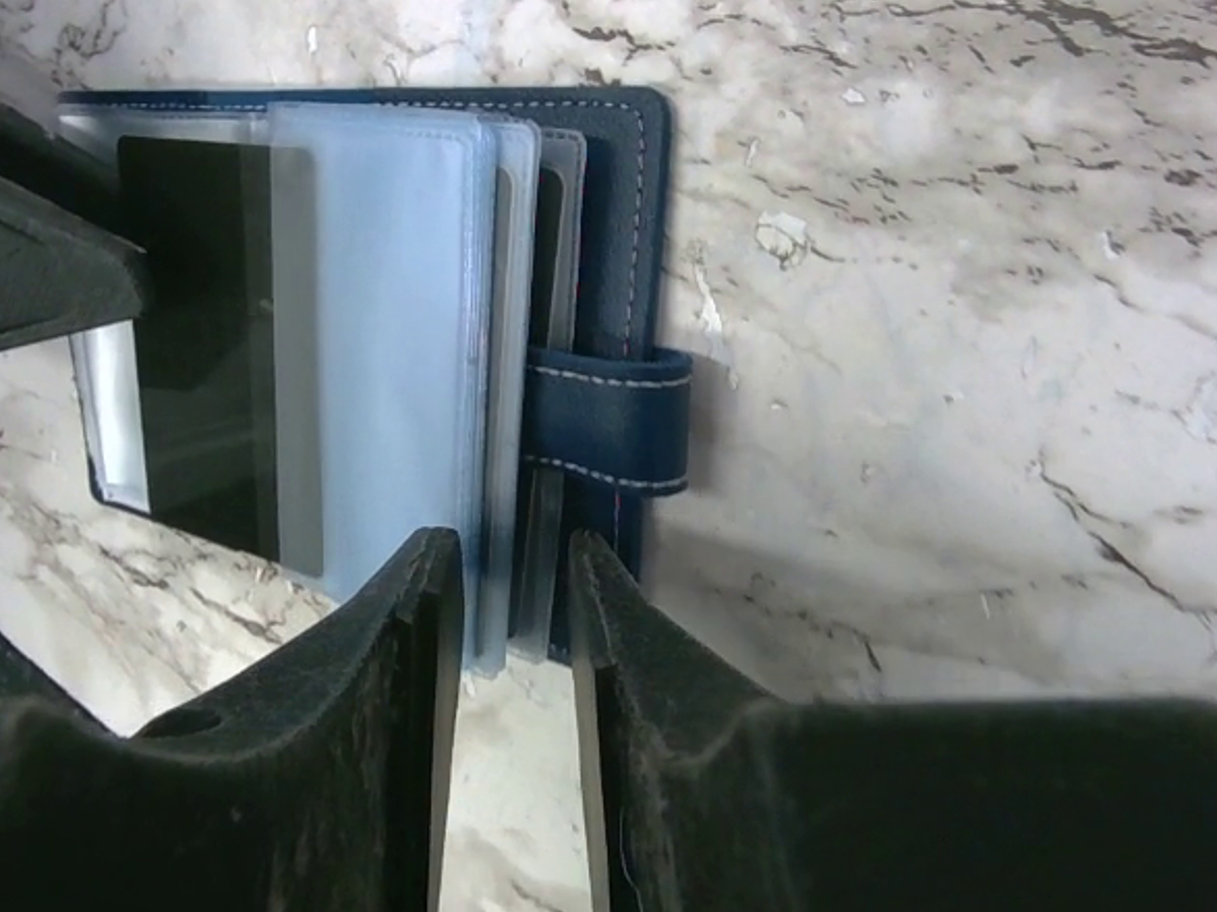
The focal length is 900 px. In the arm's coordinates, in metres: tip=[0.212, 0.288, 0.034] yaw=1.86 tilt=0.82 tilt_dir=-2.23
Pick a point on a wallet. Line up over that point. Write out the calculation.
Wallet: pixel (554, 415)
Spot straight below the gripper: (545, 532)
Gap right in the picture ≈ 0.005 m
Gap up in the picture ≈ 0.021 m
Picture right, in the arm's axes = (cos(yaw), sin(yaw)) = (cos(1.86), sin(1.86)) = (-0.285, 0.958)
Picture up, in the arm's axes = (-sin(yaw), cos(yaw)) = (-0.958, -0.285)
Move = gap right × picture right + gap up × picture up = 0.005 × (-0.285, 0.958) + 0.021 × (-0.958, -0.285) = (-0.022, -0.001) m
Target = tip + move = (0.212, 0.288) + (-0.022, -0.001) = (0.190, 0.287) m
Length of the move = √((-0.022)² + (-0.001)²) = 0.022 m
Lined up already (within 0.02 m)? 0.022 ≥ 0.02, so no
